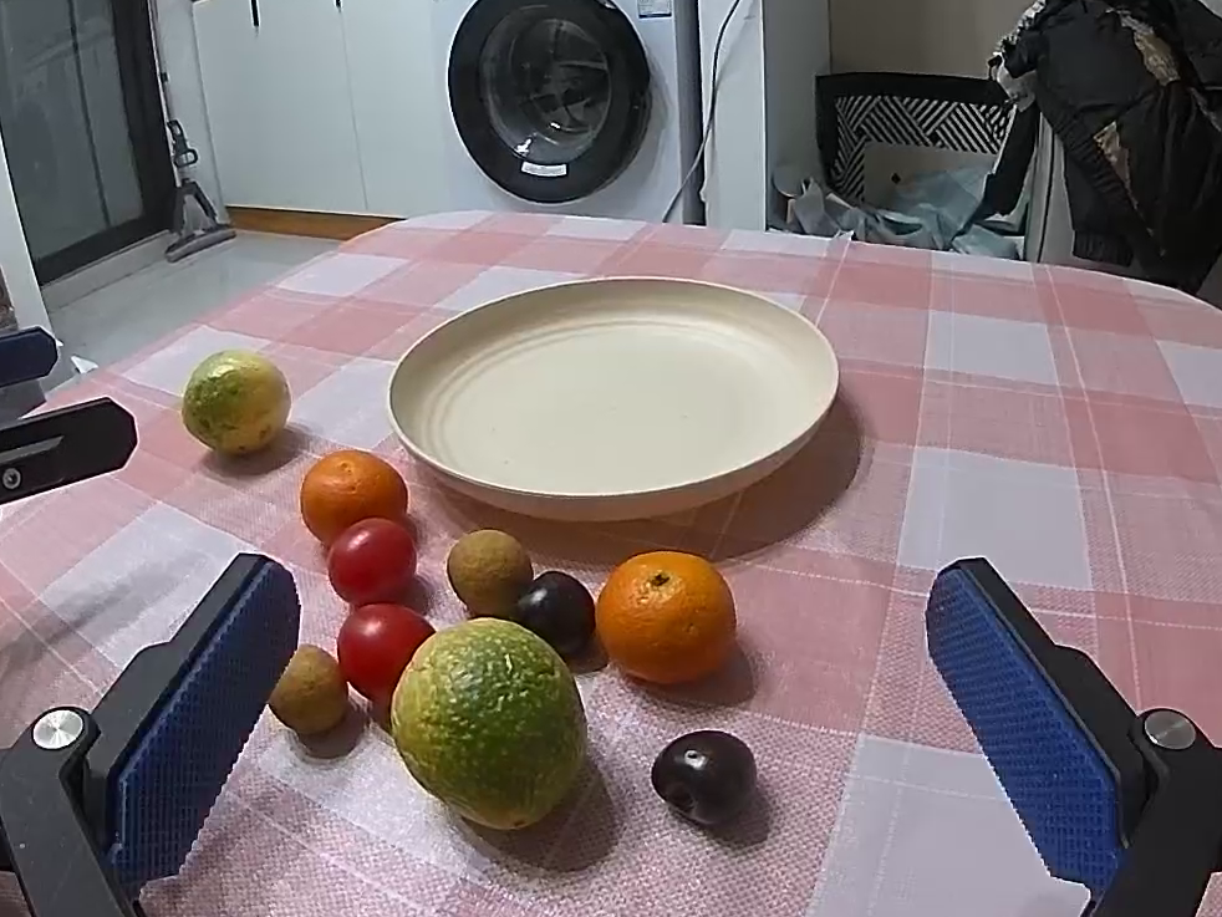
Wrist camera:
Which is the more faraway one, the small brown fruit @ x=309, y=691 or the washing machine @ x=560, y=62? The washing machine.
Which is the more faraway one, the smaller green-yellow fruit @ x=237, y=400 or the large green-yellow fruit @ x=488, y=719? The smaller green-yellow fruit.
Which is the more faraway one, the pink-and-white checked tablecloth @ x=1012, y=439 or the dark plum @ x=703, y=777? The pink-and-white checked tablecloth.
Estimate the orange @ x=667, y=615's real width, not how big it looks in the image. Roughly 4.0 cm.
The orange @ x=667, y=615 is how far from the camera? Roughly 20.0 cm.
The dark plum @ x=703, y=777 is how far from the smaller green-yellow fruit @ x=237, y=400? Roughly 25.7 cm.
